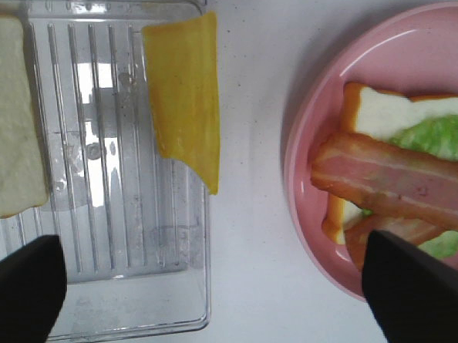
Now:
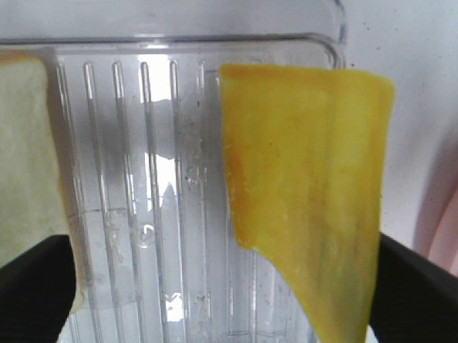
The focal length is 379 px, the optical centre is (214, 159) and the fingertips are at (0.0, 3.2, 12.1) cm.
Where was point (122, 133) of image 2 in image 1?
[75, 75]
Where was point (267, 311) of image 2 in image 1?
[184, 208]
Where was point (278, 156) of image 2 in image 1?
[181, 83]
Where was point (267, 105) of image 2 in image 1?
[172, 50]
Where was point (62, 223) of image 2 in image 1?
[32, 135]
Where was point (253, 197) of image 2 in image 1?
[168, 117]
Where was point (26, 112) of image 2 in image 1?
[10, 49]
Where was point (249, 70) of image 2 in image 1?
[160, 29]
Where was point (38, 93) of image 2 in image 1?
[17, 40]
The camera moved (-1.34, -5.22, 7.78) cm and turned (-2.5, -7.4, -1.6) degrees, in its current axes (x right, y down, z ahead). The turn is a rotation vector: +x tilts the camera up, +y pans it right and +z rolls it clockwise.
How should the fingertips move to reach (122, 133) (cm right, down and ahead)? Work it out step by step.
Match in image 1: (75, 75)
Lens distortion: small
Without the rotation = (75, 75) rotated by (2.5, 7.4, 1.6) degrees = (130, 58)
Disparity in y = 58 − 133 = -75 px
Pixels from centre = 58 − 159 = -101 px
Depth = (focal length × move down − pixels from centre × move ahead) ÷ disparity = (379 × (-5.22) − (-101) × 7.78) ÷ (-75) = (-1978.38 − (-785.78)) ÷ (-75) = -1192.6 ÷ (-75) = 15.9 cm
Right of the camera = (x − centre x) × depth ÷ focal length = (122 − 214) × 15.9 ÷ 379 = -3.9 cm
Down from the camera = (y − centre y) × depth ÷ focal length = (133 − 159) × 15.9 ÷ 379 = -1.1 cm
Offset = (right, down, depth) − fingertips = (-3.9, -1.1, 15.9) − (0.0, 3.2, 12.1) = (-3.9, -4.3, 3.8) cm
Between the fingers? no
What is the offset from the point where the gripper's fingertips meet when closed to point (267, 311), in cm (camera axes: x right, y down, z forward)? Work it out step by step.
Match in image 1: (184, 208)
Lens distortion: small
Without the rotation = (184, 208) rotated by (2.5, 7.4, 1.6) degrees = (232, 191)
Disparity in y = 191 − 311 = -120 px
Pixels from centre = 191 − 159 = 32 px
Depth = (focal length × move down − pixels from centre × move ahead) ÷ disparity = (379 × (-5.22) − 32 × 7.78) ÷ (-120) = (-1978.38 − 248.96) ÷ (-120) = -2227.34 ÷ (-120) = 18.6 cm
Right of the camera = (x − centre x) × depth ÷ focal length = (267 − 214) × 18.6 ÷ 379 = 2.6 cm
Down from the camera = (y − centre y) × depth ÷ focal length = (311 − 159) × 18.6 ÷ 379 = 7.5 cm
Offset = (right, down, depth) − fingertips = (2.6, 7.5, 18.6) − (0.0, 3.2, 12.1) = (2.6, 4.3, 6.5) cm
Between the fingers? no
